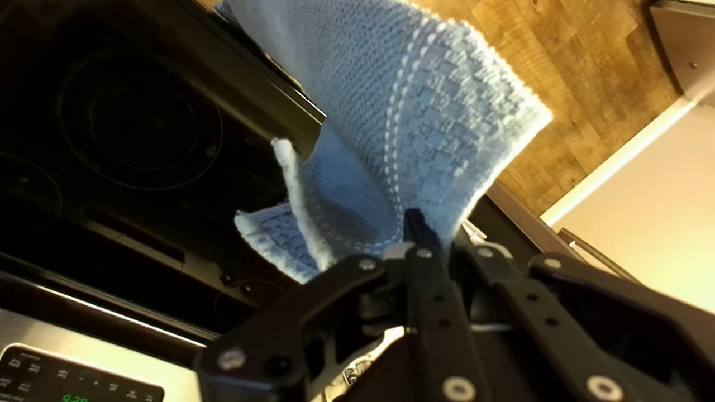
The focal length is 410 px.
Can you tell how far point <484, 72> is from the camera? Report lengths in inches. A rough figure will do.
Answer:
6 in.
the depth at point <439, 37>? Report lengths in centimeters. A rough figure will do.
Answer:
15 cm.
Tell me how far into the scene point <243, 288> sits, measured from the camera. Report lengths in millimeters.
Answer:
870 mm.
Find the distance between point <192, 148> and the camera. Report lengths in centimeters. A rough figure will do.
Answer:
69 cm.
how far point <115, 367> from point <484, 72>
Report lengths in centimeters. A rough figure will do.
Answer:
76 cm.
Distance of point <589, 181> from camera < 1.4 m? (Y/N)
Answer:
N.
